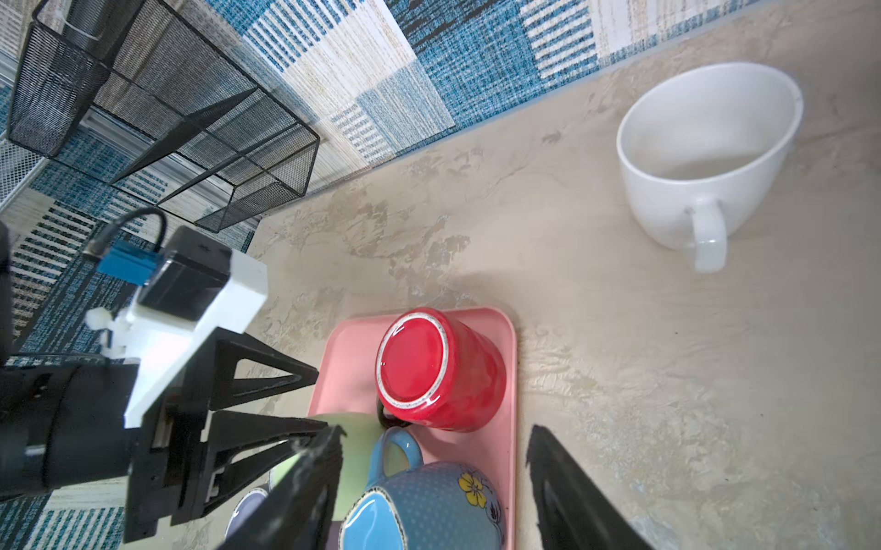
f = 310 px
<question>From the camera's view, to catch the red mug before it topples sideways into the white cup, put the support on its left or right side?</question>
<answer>right</answer>
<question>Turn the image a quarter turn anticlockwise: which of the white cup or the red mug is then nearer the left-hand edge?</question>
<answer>the white cup</answer>
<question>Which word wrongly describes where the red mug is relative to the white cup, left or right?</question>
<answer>right</answer>
